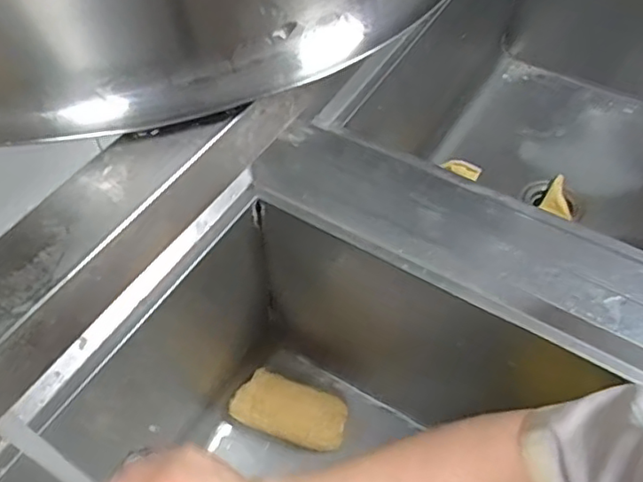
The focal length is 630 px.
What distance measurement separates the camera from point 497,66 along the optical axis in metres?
1.530

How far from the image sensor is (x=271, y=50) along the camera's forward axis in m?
0.198

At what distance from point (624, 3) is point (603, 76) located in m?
0.178

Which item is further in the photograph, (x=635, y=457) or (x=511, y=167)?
(x=511, y=167)

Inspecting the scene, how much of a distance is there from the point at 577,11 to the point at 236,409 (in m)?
1.123

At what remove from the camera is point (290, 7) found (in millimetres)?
266

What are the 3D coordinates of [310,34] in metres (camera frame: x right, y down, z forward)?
(-0.005, -0.091, 0.275)

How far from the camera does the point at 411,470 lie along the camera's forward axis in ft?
1.398

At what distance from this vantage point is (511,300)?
663mm

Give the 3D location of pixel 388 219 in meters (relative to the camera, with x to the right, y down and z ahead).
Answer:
(0.076, -0.025, 0.720)

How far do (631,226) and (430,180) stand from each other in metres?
0.856

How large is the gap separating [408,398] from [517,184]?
66.3cm

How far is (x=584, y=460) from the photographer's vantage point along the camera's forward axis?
1.200ft

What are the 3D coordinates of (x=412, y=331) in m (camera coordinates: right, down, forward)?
(0.113, 0.113, 0.781)

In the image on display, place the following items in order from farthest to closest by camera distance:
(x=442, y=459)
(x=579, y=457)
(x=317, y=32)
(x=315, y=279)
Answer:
(x=315, y=279) → (x=442, y=459) → (x=579, y=457) → (x=317, y=32)

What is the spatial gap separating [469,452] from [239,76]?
0.318m

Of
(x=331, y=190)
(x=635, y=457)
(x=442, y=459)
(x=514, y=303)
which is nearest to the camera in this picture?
(x=635, y=457)

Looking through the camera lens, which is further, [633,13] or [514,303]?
[633,13]

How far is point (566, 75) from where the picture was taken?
1.505 metres

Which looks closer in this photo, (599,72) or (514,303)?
(514,303)

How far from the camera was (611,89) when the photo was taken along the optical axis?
1.470 meters

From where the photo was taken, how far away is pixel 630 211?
4.581 feet

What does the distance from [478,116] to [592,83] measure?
0.291 metres
